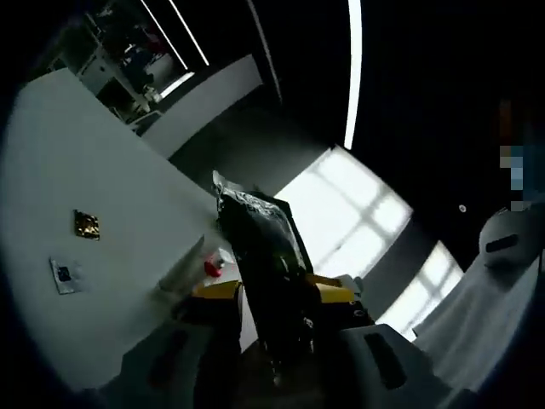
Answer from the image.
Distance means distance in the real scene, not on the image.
the point at <156, 317> ↔ the point at <266, 115> distance:
3.6 meters
the point at <173, 283> ↔ the point at <193, 217> distance:
0.6 meters
the point at <266, 115> depth (from camera):
3.3 meters
camera range to the point at <173, 283>:
0.3 meters
further back: the point at <193, 217> or the point at <321, 261>:
The point at <321, 261>
the point at <156, 317>/the point at <392, 282> farther from lens:
The point at <392, 282>
the point at <270, 168> camera distance:
2.9 meters
Euclidean distance the point at <270, 168> to the point at <321, 261>:
1.6 meters
